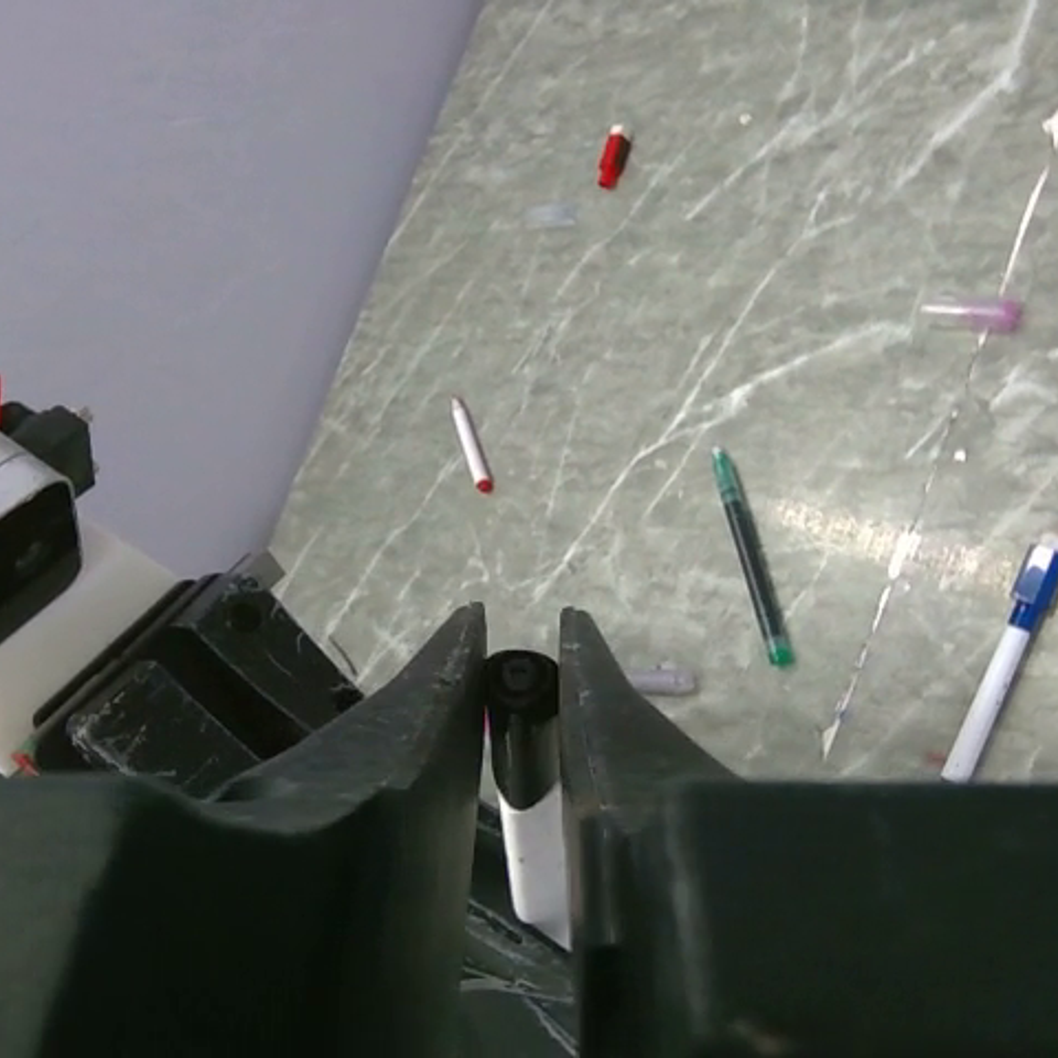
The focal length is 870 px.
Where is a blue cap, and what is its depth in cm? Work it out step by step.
Pixel: (1037, 585)
Edges: (1021, 627), (1057, 537)
Size in pixels = sqrt((1057 - 1021)^2 + (627 - 537)^2) = 97 px
True size: about 3.7 cm
Distance from the camera = focal length * true size / size in pixels = 870 * 3.7 / 97 = 33.2 cm
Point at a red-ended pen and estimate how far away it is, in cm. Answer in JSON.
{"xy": [470, 441], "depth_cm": 58.5}
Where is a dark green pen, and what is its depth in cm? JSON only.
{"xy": [735, 501], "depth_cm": 44.0}
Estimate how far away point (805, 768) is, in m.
0.39
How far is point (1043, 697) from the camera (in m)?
0.33
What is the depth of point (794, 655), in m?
0.40
